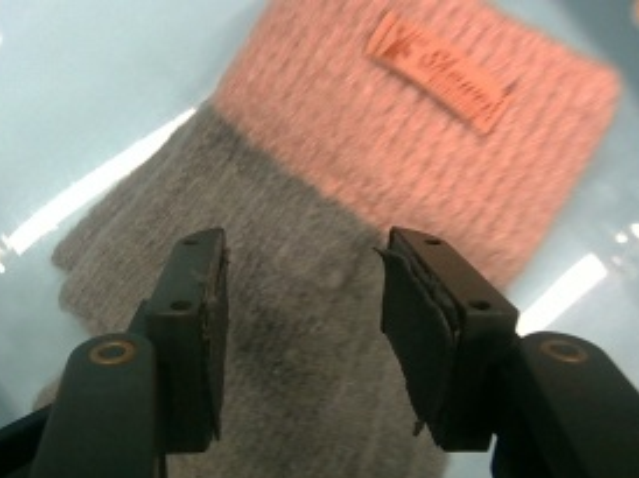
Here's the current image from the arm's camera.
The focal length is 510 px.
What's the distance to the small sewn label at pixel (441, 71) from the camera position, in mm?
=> Roughly 139 millimeters from the viewpoint.
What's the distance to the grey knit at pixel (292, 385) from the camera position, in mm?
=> Roughly 137 millimeters from the viewpoint.
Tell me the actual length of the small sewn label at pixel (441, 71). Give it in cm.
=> I'd guess 4.1 centimeters.
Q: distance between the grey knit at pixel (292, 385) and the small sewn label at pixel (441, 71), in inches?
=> I get 3.8 inches.
